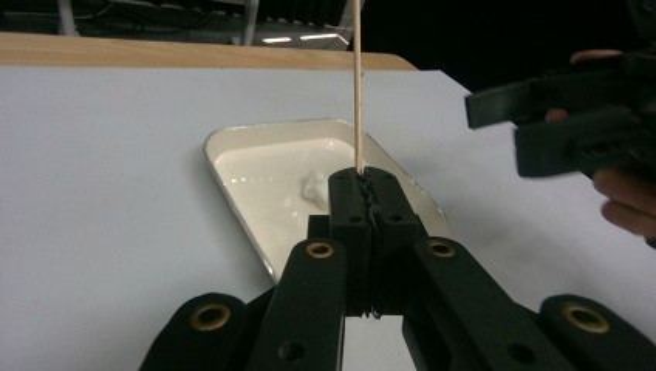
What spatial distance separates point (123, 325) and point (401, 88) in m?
0.424

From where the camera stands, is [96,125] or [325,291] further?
[96,125]

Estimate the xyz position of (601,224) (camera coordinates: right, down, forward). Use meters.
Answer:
(0.312, 0.045, 0.376)

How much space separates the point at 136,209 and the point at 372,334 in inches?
6.13

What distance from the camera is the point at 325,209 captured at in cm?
24.7

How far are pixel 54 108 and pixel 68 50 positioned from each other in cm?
12.8

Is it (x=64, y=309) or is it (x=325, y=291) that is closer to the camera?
(x=325, y=291)

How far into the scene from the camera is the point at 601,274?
308 mm

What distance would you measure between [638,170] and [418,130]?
0.775 feet

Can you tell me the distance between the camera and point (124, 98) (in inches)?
10.49

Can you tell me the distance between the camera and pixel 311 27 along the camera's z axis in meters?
2.182

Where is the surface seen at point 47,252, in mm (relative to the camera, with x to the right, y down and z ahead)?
(-139, 34, 165)

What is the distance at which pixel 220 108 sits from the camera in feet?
0.974

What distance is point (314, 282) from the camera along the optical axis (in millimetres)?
62

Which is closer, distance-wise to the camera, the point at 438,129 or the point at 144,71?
the point at 144,71

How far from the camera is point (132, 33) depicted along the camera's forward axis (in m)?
1.493

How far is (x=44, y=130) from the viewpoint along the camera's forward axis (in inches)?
8.56
